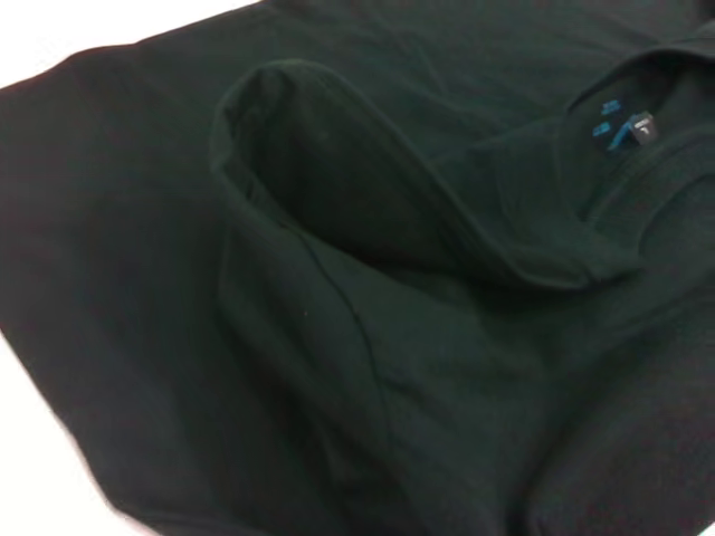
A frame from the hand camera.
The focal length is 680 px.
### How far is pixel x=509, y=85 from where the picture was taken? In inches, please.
about 16.3in

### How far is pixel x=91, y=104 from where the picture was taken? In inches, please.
about 15.4in

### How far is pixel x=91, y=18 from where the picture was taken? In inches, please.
about 17.9in

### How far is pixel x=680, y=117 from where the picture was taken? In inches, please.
about 15.9in

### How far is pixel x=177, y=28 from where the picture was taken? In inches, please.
about 17.6in

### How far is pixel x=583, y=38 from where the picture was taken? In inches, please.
about 17.7in

